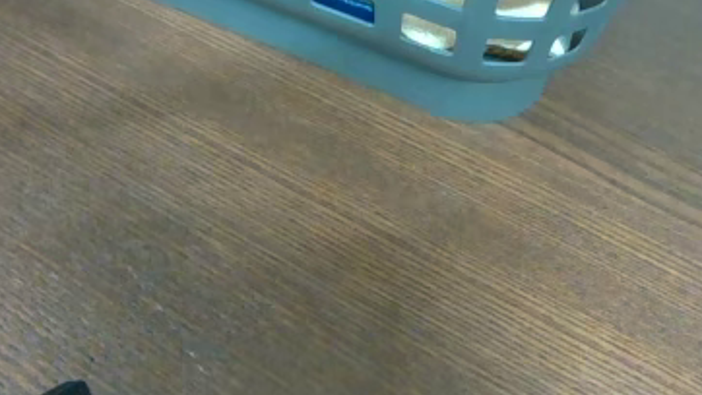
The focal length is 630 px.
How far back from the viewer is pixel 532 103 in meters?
0.27

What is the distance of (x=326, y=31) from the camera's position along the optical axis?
0.26m

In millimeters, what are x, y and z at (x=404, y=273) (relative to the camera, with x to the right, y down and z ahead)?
(20, 27, 225)

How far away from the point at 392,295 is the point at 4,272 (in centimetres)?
13.0

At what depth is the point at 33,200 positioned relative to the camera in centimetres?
24.0

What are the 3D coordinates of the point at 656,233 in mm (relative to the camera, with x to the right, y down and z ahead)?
(121, 14, 237)

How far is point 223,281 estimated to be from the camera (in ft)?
0.73

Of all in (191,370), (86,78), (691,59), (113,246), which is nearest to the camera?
(191,370)

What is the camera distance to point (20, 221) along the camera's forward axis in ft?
0.77

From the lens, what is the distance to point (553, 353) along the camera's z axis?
20.9 centimetres

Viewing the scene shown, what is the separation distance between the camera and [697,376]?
8.07 inches

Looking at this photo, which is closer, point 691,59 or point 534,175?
point 534,175

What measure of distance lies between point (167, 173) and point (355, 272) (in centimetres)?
8.2

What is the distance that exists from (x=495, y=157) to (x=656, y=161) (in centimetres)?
7.1

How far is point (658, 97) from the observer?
0.916ft

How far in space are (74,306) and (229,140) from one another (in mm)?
83

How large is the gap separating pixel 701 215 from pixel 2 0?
318 millimetres

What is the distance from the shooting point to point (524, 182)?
9.83 inches

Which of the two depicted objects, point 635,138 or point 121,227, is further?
point 635,138

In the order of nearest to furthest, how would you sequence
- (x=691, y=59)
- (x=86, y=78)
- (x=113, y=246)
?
(x=113, y=246), (x=86, y=78), (x=691, y=59)

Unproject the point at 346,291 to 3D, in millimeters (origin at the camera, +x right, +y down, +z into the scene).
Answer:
(-1, 33, 222)

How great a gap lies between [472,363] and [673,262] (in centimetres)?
9.2
